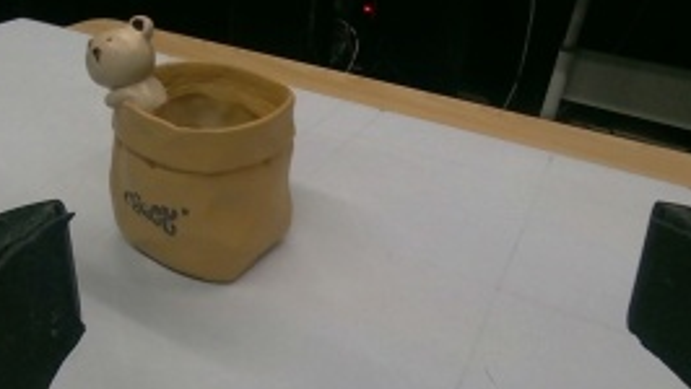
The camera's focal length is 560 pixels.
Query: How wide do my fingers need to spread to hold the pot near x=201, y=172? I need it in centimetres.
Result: Approximately 7.5 centimetres
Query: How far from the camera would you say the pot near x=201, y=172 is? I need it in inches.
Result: Approximately 8.5 inches
